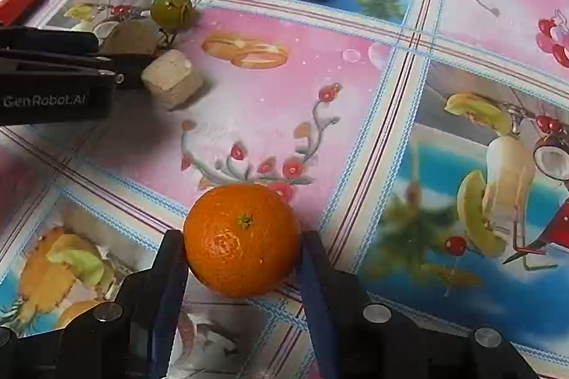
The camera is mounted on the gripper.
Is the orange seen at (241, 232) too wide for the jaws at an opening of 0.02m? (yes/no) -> Yes
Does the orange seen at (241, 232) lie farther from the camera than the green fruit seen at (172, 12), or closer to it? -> Closer
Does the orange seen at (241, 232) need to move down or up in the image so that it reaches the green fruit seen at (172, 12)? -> Up
